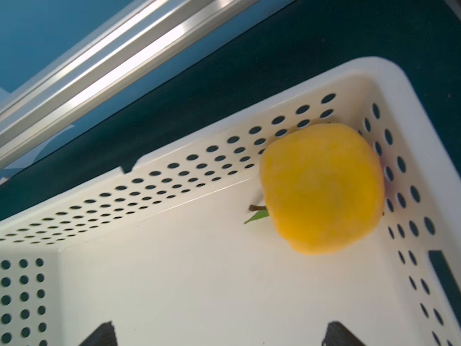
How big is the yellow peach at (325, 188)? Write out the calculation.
Actual size ≈ 7.0 cm
Edge pixels: (302, 128), (347, 246)
Size in the image = √((347 - 302)² + (246 - 128)²) = 126 px
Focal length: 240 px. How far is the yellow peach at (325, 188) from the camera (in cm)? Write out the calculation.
Distance from the camera = focal length × actual size / size in the image = 240 × 7.0 / 126 = 13.3 cm
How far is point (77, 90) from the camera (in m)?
0.21
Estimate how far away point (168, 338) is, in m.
0.21
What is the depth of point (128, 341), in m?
0.23
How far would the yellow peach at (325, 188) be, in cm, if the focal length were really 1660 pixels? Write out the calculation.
Distance from the camera = focal length × actual size / size in the image = 1660 × 7.0 / 126 = 92.2 cm
